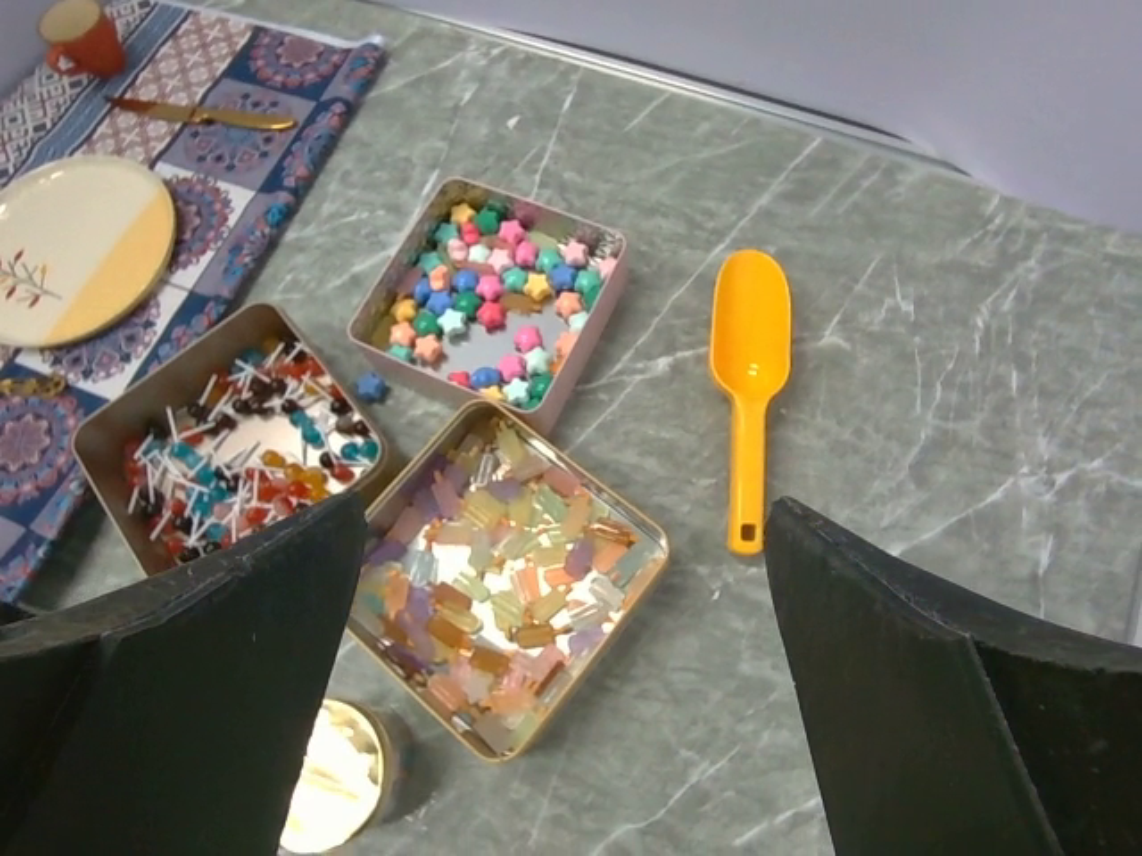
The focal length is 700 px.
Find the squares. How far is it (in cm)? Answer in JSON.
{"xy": [505, 609], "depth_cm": 49.7}
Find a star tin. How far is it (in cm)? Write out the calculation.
Position in the image: (486, 307)
Endpoints: (394, 257), (595, 345)
Apparent span = √((595 - 394)² + (345 - 257)²) = 219 px
Actual span ≈ 18.4 cm
Depth = focal length · actual span / apparent span = 700 · 18.4 / 219 = 58.8 cm
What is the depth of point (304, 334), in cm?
57.5
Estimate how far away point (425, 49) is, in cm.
71.7
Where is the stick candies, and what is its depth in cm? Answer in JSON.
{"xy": [200, 478], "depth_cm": 54.9}
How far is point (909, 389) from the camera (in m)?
0.547
